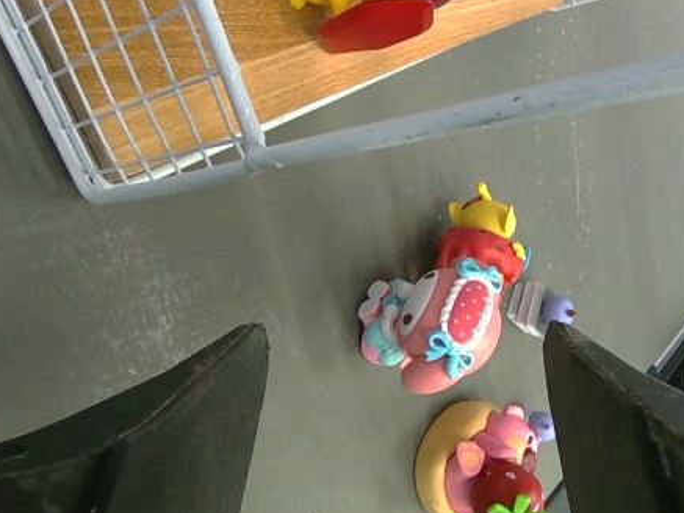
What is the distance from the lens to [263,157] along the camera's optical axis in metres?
0.11

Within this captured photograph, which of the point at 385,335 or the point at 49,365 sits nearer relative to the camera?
the point at 49,365

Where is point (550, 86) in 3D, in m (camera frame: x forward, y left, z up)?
(0.071, -0.025, 0.020)

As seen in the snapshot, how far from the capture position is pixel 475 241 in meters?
0.26

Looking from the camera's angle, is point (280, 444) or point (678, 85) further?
point (280, 444)

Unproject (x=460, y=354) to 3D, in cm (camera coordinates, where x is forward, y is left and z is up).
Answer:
(21.1, -4.2, -3.4)

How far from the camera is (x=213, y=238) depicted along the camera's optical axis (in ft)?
0.68

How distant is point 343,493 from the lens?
9.67 inches

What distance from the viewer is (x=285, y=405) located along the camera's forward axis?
226 millimetres

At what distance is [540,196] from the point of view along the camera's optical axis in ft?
1.16

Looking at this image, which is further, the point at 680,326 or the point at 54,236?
the point at 680,326

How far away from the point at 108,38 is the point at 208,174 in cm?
6.7

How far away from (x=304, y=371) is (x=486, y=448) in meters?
0.09

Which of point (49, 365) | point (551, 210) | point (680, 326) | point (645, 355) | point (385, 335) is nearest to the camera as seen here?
point (49, 365)

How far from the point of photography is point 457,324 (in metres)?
0.21

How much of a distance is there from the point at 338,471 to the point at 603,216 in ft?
0.91

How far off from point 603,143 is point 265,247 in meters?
0.30

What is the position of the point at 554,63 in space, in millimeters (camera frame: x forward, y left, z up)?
(367, -132, 120)

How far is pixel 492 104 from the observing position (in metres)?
0.08

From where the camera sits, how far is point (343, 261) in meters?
0.25

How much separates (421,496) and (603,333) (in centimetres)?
21.4

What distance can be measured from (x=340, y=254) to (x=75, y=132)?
0.11 m

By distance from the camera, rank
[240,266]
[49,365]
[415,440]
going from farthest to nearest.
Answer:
[415,440], [240,266], [49,365]
